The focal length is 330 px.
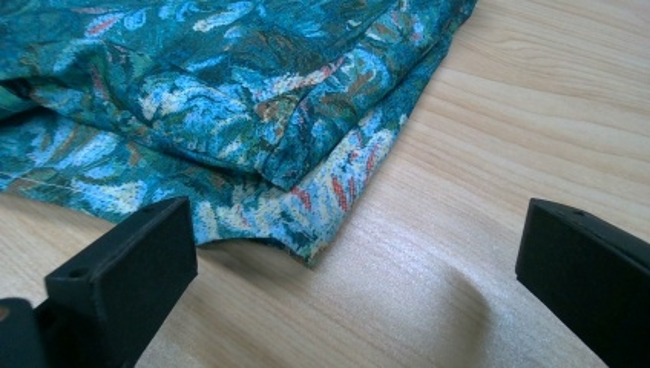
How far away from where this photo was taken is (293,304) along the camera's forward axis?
101 mm

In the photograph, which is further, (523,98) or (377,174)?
(523,98)

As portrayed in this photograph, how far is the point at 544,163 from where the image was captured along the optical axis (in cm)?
13.5

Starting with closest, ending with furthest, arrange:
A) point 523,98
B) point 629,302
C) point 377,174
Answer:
point 629,302, point 377,174, point 523,98

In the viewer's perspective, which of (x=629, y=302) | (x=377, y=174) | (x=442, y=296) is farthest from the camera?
(x=377, y=174)

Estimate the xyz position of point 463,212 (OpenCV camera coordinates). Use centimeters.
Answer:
(5.0, 1.0, 12.1)

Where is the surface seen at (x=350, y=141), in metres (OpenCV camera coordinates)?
(0.010, -0.016, 0.126)

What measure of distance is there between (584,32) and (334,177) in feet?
0.585

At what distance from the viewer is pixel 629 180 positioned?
133mm

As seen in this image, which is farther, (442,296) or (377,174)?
(377,174)

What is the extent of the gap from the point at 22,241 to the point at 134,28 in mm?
100

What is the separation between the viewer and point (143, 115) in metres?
0.118

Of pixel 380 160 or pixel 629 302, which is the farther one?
pixel 380 160

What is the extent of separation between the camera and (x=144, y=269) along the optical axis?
2.56 inches

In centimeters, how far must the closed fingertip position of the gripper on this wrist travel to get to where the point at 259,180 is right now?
3.3

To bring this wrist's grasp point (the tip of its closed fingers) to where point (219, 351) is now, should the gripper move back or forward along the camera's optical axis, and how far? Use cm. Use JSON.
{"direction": "back", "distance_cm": 2.0}

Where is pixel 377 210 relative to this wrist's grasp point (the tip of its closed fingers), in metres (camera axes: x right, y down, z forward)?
(0.010, 0.003, 0.007)

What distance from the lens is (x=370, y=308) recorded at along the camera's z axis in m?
0.101

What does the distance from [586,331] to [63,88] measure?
0.569 feet

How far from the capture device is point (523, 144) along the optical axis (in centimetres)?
13.9

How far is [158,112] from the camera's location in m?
0.115

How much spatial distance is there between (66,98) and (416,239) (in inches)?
5.44

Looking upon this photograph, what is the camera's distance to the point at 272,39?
150mm

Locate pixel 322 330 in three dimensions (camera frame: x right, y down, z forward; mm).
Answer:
(0, 43, 97)

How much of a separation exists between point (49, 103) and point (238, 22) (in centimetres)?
8.5

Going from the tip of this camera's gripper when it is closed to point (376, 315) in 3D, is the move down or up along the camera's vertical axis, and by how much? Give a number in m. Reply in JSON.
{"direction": "down", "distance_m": 0.033}

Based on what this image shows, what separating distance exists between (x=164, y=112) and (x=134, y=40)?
59mm
